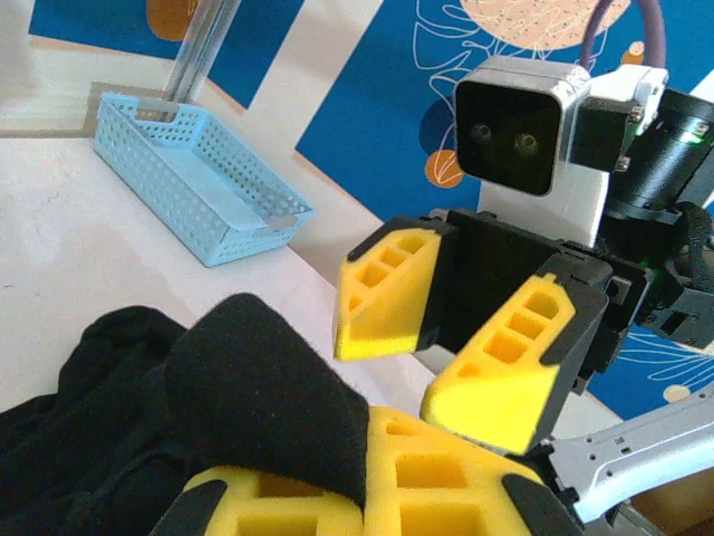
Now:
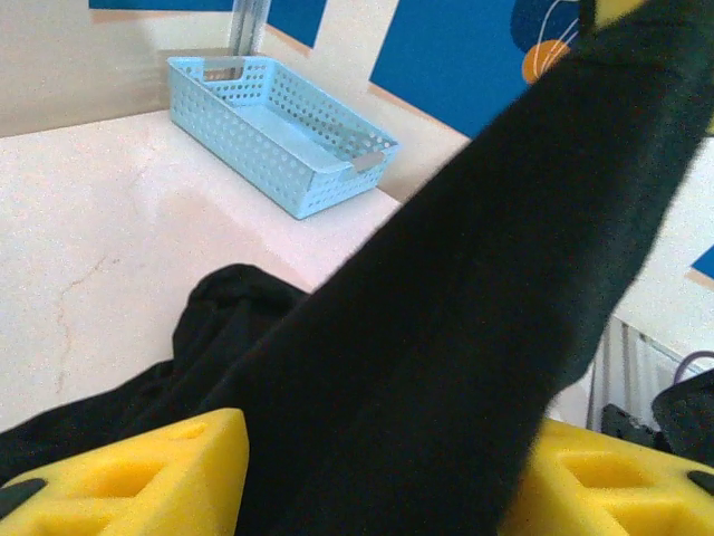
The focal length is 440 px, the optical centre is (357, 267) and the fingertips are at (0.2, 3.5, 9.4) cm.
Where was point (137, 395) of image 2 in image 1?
[11, 429]
